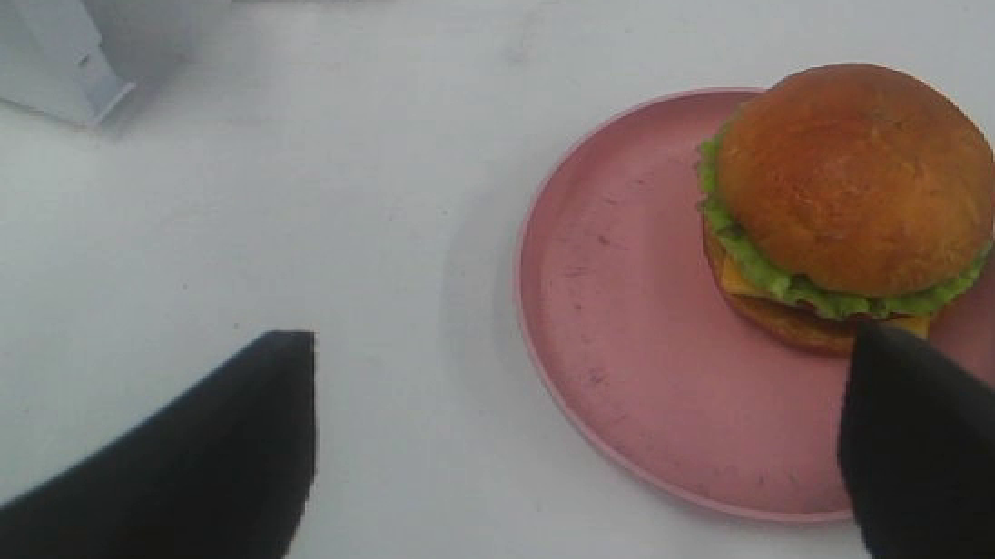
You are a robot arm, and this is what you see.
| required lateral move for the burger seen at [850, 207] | Right |
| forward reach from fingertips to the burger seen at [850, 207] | 19.2 cm |
